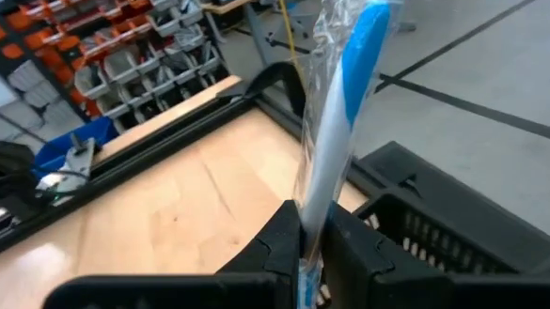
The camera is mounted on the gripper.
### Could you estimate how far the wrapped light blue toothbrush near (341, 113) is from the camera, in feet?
roughly 0.2 feet

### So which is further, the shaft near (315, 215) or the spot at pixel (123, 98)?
the spot at pixel (123, 98)

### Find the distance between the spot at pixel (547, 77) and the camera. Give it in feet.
roughly 5.0 feet

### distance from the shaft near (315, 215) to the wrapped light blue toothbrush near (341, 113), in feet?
roughly 0.1 feet

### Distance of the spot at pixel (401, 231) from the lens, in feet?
roughly 0.7 feet

